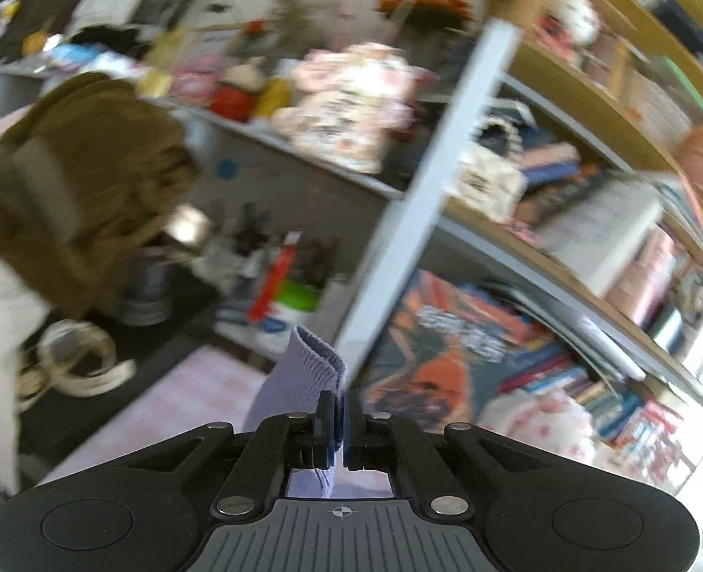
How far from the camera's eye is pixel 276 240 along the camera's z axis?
65.4 cm

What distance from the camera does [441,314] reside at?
470mm

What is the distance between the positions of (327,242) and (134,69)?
523 millimetres

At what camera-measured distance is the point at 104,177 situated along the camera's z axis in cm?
29.7

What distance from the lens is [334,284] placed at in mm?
544

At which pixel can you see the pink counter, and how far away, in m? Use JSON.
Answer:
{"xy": [181, 394], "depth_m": 0.364}

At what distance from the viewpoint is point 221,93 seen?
0.476m

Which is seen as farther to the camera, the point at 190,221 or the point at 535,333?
the point at 535,333

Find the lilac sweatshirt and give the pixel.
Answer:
[294, 389]

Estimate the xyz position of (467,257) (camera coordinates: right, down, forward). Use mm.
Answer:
(222, -55, 675)

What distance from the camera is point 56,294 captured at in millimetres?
270

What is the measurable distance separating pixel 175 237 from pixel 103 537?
1.636ft

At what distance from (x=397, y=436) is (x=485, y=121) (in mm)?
488

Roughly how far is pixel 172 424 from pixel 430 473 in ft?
1.075

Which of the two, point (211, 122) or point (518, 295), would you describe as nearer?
point (518, 295)

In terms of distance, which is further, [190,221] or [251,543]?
[190,221]

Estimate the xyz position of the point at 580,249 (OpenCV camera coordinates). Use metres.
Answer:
(0.334, -0.058, 0.457)

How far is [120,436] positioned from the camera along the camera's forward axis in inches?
10.29

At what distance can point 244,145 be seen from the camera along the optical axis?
0.731 m
